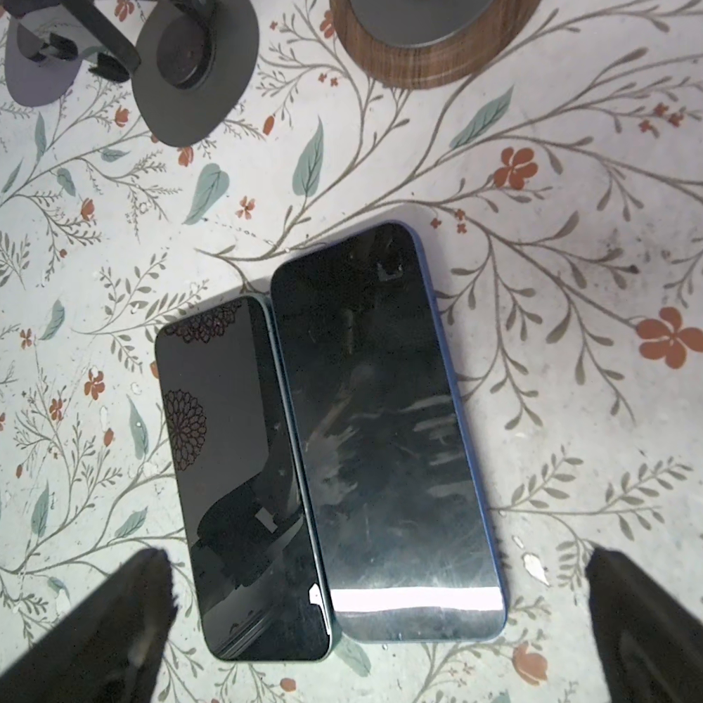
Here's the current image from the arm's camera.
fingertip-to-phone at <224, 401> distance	14.2 cm
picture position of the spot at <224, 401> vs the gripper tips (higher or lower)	higher
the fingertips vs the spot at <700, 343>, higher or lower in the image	lower
